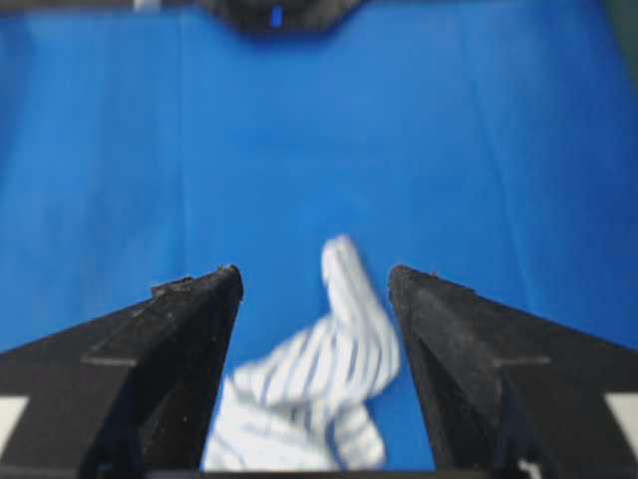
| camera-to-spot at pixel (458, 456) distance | 4.6 inches |
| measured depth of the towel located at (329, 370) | 19.2 inches |
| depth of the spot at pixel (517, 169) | 23.1 inches |
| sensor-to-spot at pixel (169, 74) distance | 24.7 inches |
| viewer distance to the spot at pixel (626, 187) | 22.8 inches |
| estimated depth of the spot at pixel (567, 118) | 24.1 inches |
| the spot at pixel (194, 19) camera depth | 26.0 inches |
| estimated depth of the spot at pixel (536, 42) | 25.9 inches |
